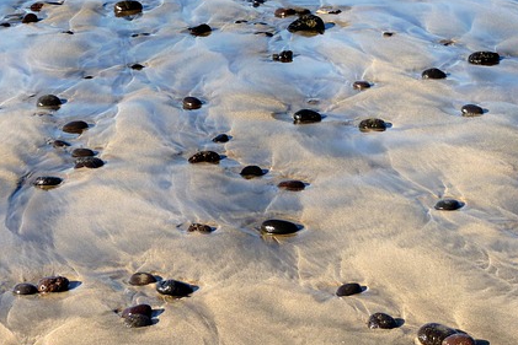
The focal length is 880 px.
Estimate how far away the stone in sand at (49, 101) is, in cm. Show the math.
Opposite edges: (36, 101), (62, 101)
True size ≈ 17.3 cm
Apparent size = 62 − 36 = 26 px
Distance = focal length × true size / apparent size = 880 × 17.3 / 26 = 585.5 cm
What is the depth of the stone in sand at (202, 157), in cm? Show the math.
Opposite edges: (188, 158), (221, 158)
True size ≈ 19.1 cm
Apparent size = 221 − 188 = 33 px
Distance = focal length × true size / apparent size = 880 × 19.1 / 33 = 509.3 cm
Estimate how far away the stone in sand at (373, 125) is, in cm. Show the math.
Opposite edges: (358, 125), (387, 124)
True size ≈ 18.3 cm
Apparent size = √((387 − 358)² + (125 − 124)²) = 29 px
Distance = focal length × true size / apparent size = 880 × 18.3 / 29 = 555.3 cm
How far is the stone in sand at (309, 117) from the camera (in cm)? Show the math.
Opposite edges: (292, 117), (322, 116)
True size ≈ 19.1 cm
Apparent size = √((322 − 292)² + (117 − 116)²) = 30 px
Distance = focal length × true size / apparent size = 880 × 19.1 / 30 = 560.3 cm
